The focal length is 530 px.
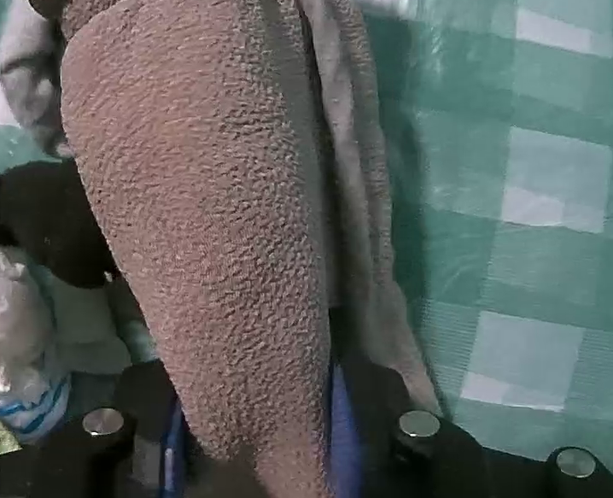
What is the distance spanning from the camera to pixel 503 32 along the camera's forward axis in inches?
6.17

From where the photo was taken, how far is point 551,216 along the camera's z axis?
15.6 centimetres

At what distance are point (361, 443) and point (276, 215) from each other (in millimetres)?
42

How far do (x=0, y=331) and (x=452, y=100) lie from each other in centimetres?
15.4

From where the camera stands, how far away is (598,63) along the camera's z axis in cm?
15.1

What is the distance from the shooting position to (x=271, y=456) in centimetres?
9.6

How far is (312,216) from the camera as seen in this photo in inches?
3.89

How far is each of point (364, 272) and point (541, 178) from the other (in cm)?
7.9

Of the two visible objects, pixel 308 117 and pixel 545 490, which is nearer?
pixel 545 490

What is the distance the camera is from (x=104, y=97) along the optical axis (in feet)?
0.297

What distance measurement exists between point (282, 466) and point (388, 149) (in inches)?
4.12

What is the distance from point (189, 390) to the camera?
9.2 centimetres

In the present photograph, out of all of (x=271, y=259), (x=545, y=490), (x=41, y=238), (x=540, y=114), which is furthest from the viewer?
(x=540, y=114)

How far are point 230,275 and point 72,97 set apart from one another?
0.047 metres

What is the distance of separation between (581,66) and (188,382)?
0.154 meters

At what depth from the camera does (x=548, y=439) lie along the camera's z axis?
0.156 meters

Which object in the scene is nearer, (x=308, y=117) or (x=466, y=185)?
(x=308, y=117)

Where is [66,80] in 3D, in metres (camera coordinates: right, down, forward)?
(-0.048, -0.033, 0.094)

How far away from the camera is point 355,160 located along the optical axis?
0.369ft

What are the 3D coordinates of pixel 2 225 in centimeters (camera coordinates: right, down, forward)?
(-8.5, -0.5, 13.1)

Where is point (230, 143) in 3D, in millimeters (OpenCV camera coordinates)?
(-13, -18, 90)

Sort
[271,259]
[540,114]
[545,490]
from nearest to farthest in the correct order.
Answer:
[545,490] < [271,259] < [540,114]

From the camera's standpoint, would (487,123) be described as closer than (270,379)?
No
